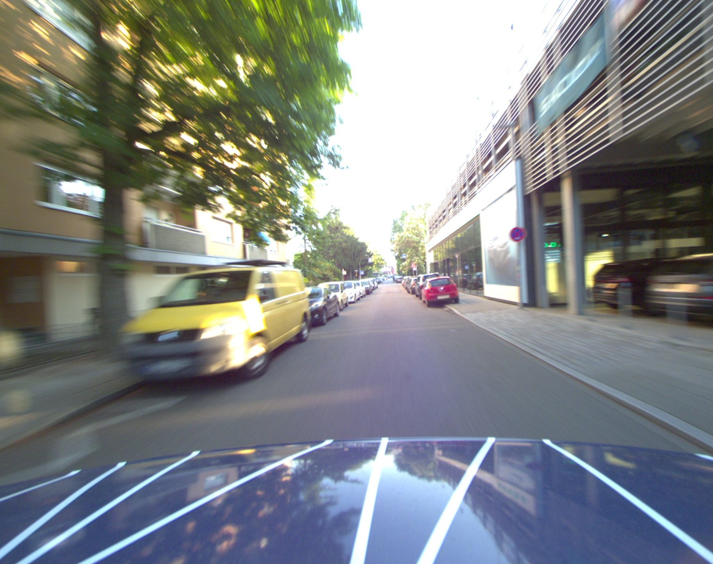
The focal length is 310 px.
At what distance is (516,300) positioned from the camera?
12.3m

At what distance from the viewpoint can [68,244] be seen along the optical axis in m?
9.68

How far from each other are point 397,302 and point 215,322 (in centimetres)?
1489

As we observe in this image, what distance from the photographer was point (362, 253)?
74.6 m

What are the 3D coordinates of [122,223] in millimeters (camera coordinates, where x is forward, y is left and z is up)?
(7568, 5186, 1301)

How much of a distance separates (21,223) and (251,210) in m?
5.73

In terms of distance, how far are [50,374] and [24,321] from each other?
4691 mm

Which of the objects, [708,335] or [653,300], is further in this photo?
[653,300]

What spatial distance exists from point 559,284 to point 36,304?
17.0 m

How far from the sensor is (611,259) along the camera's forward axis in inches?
446

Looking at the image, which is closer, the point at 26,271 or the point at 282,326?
the point at 282,326

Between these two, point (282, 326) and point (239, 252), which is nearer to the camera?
point (282, 326)

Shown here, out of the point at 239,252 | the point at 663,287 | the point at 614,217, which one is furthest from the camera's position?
the point at 614,217

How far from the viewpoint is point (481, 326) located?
31.4 feet

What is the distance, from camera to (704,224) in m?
10.9

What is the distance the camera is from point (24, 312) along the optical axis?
991cm

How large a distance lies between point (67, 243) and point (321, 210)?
24.6m

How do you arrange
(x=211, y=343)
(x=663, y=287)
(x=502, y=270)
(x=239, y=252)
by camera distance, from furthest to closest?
(x=239, y=252)
(x=502, y=270)
(x=663, y=287)
(x=211, y=343)

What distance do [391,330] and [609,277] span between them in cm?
673

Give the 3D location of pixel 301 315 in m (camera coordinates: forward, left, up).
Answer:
(8.11, 1.34, -0.85)

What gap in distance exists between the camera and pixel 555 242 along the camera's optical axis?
3804cm

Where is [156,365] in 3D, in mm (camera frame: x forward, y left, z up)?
(4523, 2661, -1116)

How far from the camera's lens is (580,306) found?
910cm
